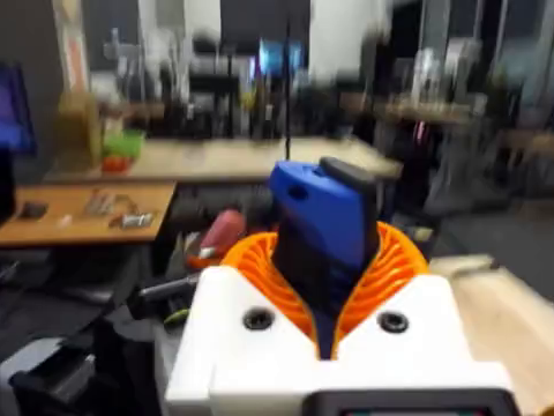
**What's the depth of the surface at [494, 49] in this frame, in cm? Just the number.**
478.2

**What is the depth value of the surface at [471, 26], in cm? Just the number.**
486.8

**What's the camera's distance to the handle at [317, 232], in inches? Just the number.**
4.6

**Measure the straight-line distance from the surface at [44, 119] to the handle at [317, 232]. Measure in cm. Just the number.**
215.6

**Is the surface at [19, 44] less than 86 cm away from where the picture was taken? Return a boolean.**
false

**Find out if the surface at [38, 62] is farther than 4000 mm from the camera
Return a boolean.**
false

